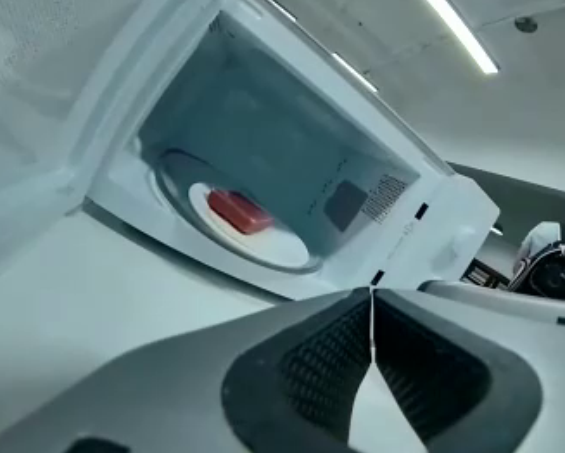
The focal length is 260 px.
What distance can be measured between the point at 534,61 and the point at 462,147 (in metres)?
1.557

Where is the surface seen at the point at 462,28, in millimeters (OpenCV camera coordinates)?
(1579, -1816, 1547)

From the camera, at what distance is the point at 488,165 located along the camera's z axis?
8.289 ft

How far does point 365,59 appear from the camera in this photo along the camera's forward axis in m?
4.251

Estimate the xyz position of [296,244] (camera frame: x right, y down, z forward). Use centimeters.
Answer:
(1.7, 2.3, 33.5)

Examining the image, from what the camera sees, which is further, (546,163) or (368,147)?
(546,163)

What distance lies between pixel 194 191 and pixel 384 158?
0.824 ft

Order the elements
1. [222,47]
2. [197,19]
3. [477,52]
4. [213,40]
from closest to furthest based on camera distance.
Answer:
[197,19] → [213,40] → [222,47] → [477,52]

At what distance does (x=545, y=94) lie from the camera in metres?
1.846

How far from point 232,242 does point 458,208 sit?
0.839 feet

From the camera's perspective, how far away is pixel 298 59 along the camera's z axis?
0.206 meters

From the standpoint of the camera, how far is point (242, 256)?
26.4 cm

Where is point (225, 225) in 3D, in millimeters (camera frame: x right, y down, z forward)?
(-57, 0, 278)

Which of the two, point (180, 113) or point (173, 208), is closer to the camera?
point (173, 208)

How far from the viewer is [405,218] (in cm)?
29.4

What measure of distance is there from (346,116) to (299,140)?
9.86 inches

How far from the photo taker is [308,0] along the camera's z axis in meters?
3.924

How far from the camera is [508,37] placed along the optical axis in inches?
64.32

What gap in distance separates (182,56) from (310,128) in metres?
0.313

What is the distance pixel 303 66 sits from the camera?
20.9 centimetres

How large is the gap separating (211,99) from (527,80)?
12.369 feet

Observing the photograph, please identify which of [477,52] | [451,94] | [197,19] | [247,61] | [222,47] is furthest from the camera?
[451,94]
